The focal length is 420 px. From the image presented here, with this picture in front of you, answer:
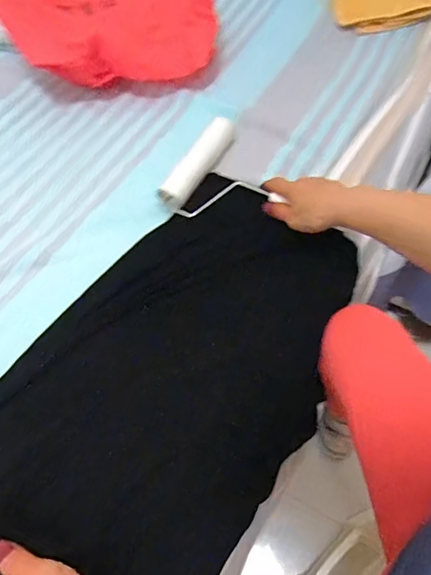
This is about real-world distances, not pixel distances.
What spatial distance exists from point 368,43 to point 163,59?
0.418 meters

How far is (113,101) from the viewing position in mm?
763

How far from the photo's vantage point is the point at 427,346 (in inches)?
38.13

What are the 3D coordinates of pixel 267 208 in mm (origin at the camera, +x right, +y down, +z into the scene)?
(73, -108, 578)

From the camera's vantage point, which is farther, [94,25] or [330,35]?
[330,35]

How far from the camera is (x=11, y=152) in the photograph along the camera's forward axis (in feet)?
2.339

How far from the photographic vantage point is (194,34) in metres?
0.741

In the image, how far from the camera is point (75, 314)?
574 millimetres

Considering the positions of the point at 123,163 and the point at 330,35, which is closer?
the point at 123,163

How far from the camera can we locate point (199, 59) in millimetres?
760

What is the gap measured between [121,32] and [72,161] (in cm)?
22.0

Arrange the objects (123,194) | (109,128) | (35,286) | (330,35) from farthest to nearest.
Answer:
(330,35) → (109,128) → (123,194) → (35,286)

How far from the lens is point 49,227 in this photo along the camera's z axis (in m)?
0.636

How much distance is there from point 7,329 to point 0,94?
0.464m

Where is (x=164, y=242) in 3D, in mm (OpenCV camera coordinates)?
(-70, -64, 602)

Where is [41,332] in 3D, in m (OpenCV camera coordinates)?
(-0.222, 0.058, 0.563)

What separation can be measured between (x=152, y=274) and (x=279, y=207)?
19.6cm

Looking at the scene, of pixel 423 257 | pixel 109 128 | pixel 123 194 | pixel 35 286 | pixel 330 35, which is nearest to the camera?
pixel 423 257

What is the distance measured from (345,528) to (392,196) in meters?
0.642

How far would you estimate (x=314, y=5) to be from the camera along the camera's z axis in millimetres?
1162

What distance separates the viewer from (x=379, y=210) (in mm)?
425

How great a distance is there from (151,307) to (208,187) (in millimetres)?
192

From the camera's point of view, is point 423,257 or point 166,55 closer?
point 423,257
